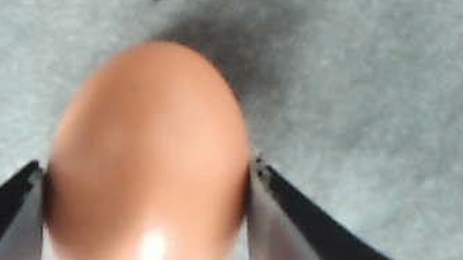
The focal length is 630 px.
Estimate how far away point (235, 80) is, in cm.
15.3
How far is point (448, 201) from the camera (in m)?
0.15
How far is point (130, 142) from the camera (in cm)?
11.4
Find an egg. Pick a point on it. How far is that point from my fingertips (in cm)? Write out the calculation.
Where the fingertips would meet: pixel (154, 178), depth ≈ 13.4 cm
Egg: pixel (151, 148), depth ≈ 11.3 cm
Ahead = object depth − fingertip depth = 11.3 − 13.4 = -2.1 cm
Right of the fingertips ≈ 0.0 cm
Down from the fingertips ≈ -0.9 cm
Straight-line distance = √(ahead² + right² + down²) = √((-2.1)² + 0.0² + (-0.9)²) = 2.3 cm
